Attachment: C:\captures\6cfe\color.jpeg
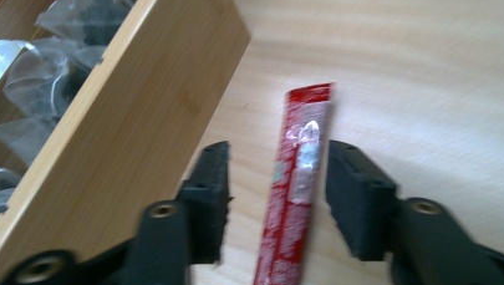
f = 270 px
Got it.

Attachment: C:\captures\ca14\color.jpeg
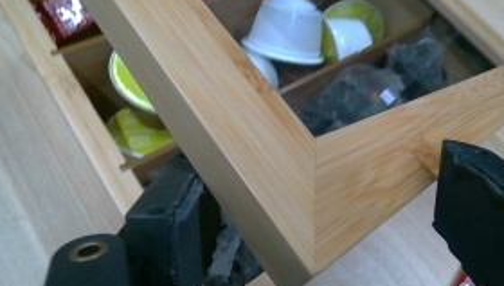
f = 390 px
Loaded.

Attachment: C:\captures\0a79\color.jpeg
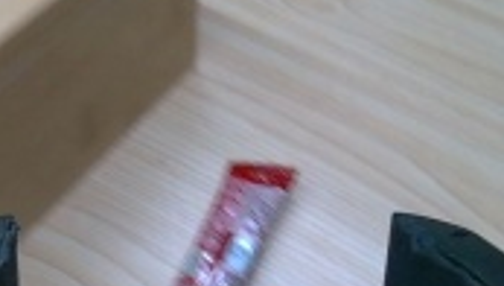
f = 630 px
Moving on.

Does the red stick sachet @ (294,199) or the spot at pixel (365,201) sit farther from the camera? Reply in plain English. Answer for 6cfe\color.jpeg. The more distant is the red stick sachet @ (294,199).
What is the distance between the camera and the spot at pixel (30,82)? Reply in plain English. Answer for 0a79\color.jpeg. Looks like 0.195 m.
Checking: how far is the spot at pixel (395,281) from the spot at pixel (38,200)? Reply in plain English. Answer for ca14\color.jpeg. I'd say 0.212 m.
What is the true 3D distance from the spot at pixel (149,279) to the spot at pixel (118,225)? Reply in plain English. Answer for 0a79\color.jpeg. About 0.026 m apart.
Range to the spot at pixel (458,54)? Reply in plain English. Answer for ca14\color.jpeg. 0.236 m.
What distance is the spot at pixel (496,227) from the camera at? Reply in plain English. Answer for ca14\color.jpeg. Roughly 0.071 m.
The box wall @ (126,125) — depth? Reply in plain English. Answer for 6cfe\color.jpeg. Roughly 0.128 m.
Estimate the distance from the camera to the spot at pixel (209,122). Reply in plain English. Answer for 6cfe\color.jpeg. 0.179 m or so.
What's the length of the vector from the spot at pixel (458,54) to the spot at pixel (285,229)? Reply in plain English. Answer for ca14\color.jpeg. Approximately 0.214 m.
